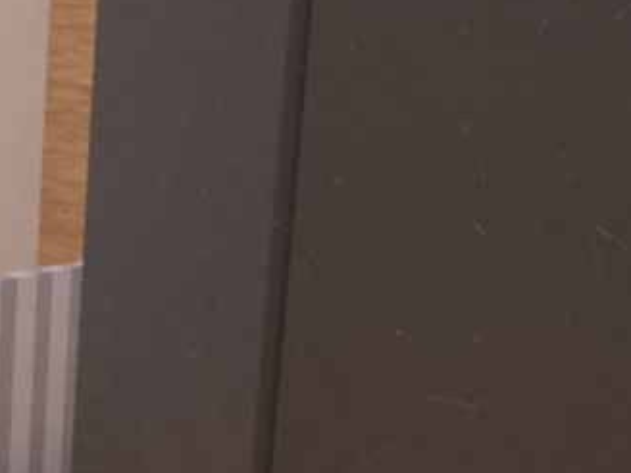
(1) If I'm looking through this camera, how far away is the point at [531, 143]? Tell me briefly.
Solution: About 32.2 cm from the camera.
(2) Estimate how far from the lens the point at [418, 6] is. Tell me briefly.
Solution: I'd say 29.9 cm.
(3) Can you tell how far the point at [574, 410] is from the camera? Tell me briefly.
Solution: Depth: 34.5 cm.
